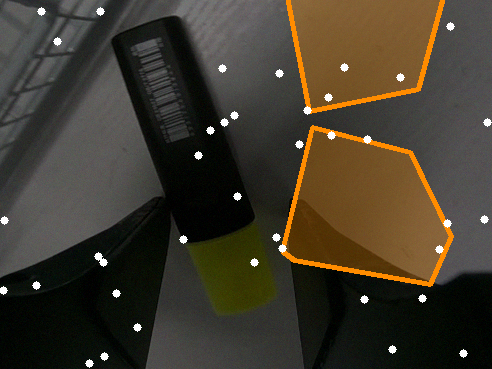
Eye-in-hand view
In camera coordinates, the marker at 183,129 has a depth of 5in.
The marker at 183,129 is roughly 1in across.
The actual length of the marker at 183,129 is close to 4in.
